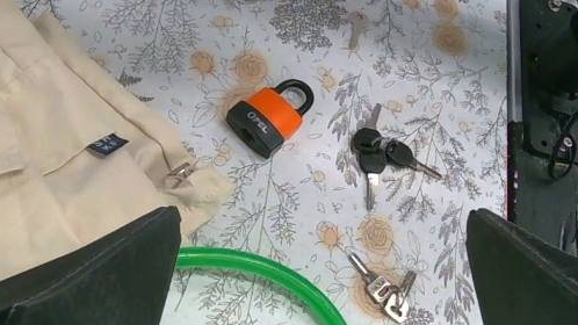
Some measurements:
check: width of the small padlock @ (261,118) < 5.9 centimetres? yep
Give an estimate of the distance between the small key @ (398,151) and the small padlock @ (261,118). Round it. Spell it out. twelve centimetres
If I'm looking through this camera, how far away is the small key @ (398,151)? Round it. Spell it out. forty-two centimetres
